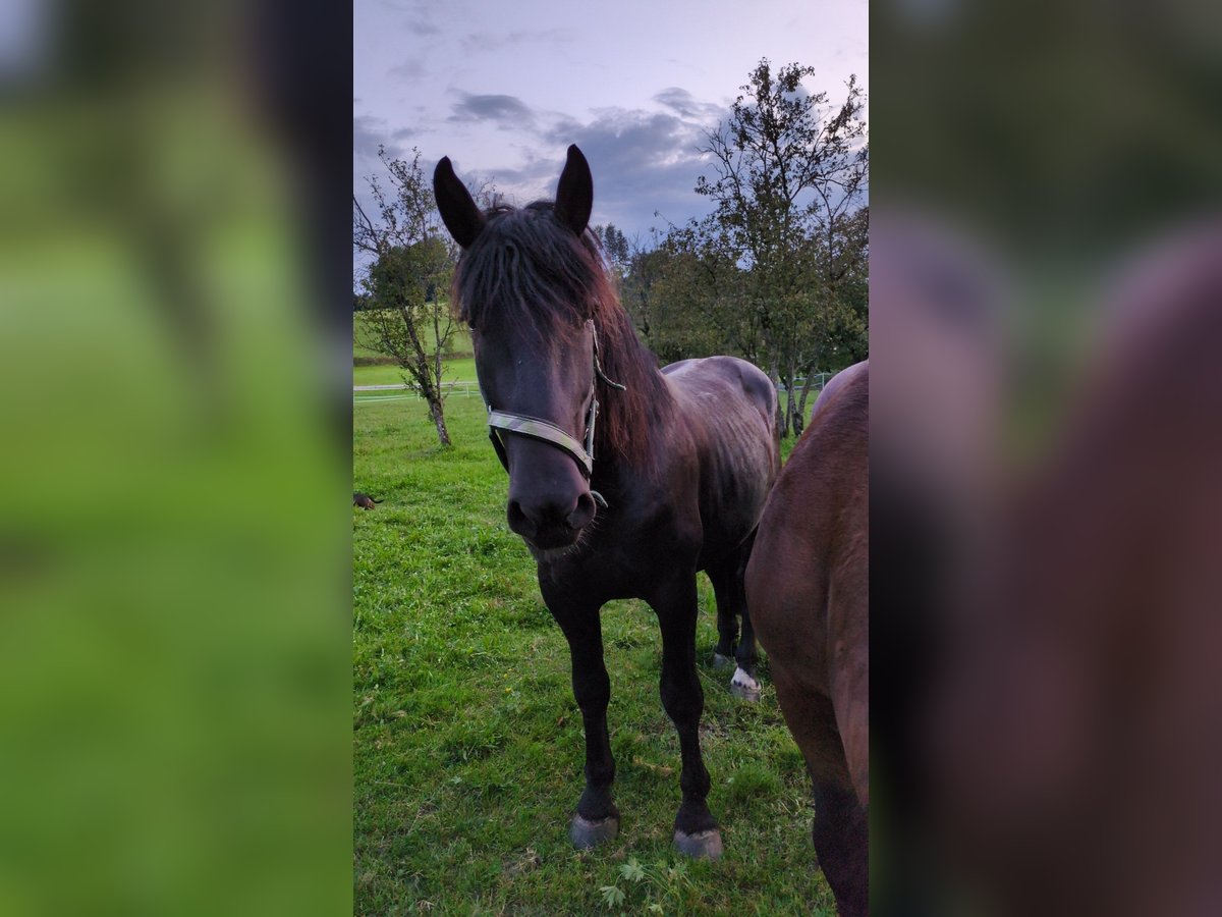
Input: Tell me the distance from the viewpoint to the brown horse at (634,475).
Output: Around 7.0 ft.
